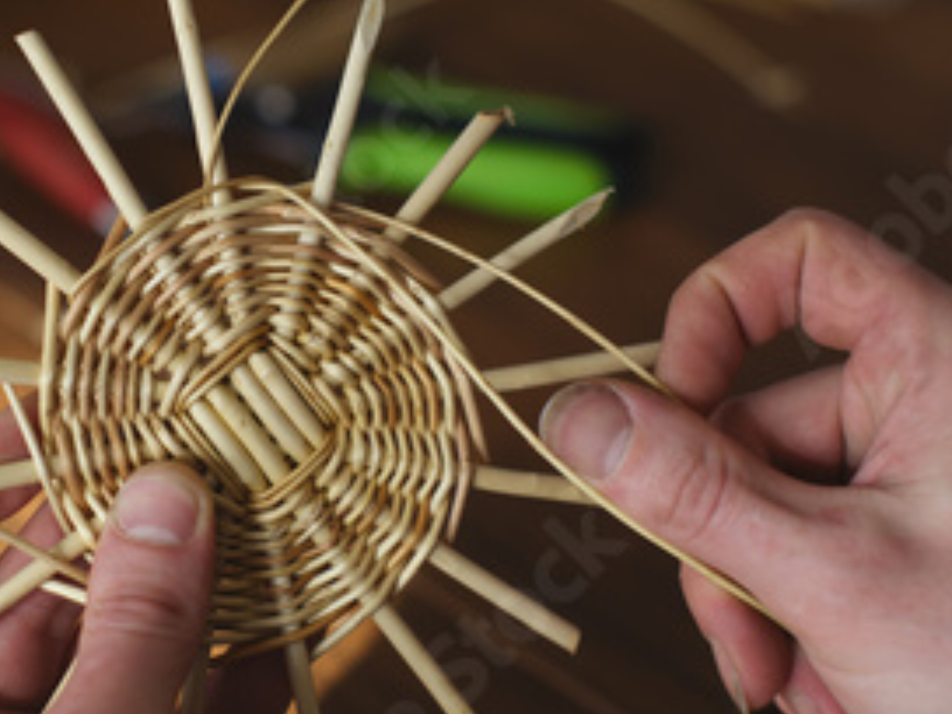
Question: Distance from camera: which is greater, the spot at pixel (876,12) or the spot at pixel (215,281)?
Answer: I'd go with the spot at pixel (876,12).

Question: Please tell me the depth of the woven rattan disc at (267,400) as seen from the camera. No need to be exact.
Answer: Close to 630 millimeters.

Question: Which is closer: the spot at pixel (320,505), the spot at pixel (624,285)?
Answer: Looks like the spot at pixel (320,505).

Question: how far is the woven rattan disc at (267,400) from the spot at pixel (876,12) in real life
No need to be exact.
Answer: Close to 358 millimeters.

